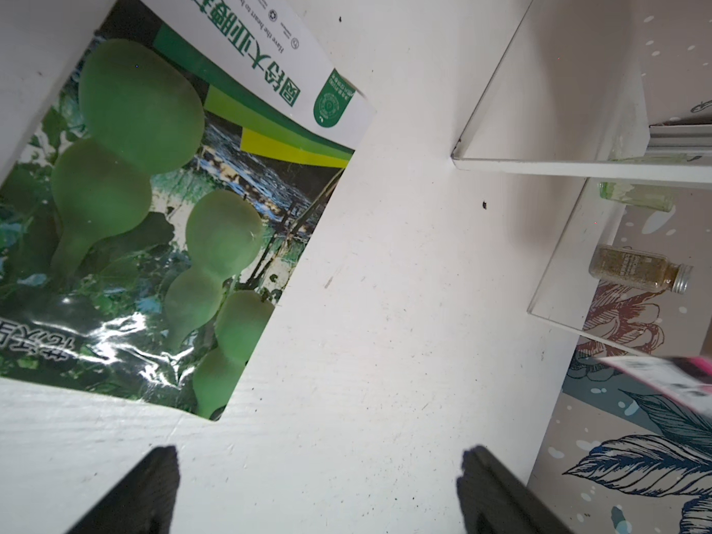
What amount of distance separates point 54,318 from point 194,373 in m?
0.06

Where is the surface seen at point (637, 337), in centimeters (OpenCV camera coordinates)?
(52.9, 12.5, 72.1)

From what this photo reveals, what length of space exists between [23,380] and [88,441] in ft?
0.13

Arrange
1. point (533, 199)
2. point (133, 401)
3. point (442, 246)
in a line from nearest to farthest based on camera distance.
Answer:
point (133, 401)
point (442, 246)
point (533, 199)

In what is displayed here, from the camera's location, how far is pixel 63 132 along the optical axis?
0.11 meters

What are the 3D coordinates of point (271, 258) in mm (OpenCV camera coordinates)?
(-44, -4, 174)

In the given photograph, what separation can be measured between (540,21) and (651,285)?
448mm

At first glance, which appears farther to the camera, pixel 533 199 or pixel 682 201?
pixel 682 201

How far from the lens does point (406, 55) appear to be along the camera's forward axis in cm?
21.3

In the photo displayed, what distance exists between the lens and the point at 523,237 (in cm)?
40.3

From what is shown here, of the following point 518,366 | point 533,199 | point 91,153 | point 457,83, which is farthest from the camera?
point 518,366

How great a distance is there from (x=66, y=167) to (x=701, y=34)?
0.78m

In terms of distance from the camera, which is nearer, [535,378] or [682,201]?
[535,378]

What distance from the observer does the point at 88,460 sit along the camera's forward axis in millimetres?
135

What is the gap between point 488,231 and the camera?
0.34 metres

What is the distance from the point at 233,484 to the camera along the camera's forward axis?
0.19 m

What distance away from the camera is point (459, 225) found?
0.30m

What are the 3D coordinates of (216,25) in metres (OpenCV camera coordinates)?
(-0.057, -0.091, 0.133)

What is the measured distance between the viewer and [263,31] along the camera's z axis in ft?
0.48

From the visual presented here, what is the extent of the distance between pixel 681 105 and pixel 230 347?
0.88m

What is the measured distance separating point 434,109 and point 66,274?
0.23 m

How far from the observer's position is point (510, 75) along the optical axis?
11.90 inches

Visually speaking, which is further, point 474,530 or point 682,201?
point 682,201
